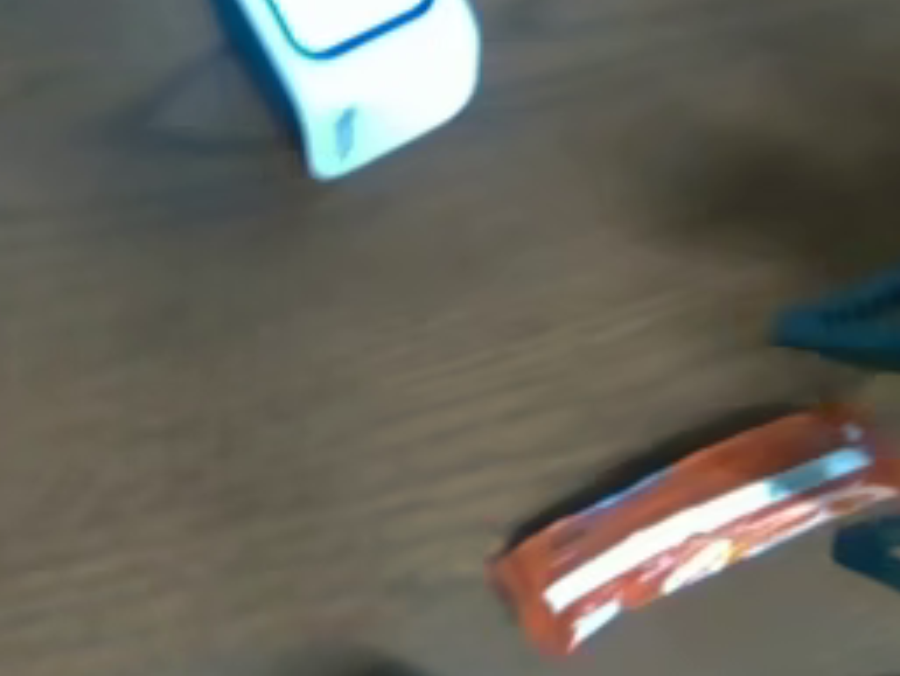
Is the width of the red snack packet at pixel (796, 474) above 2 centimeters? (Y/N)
Y
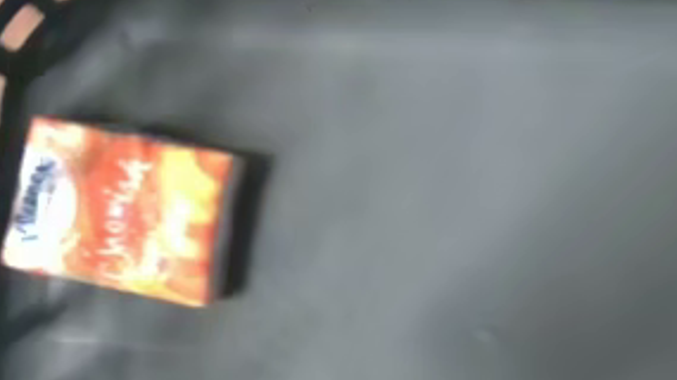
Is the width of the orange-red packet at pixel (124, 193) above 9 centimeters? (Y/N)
N
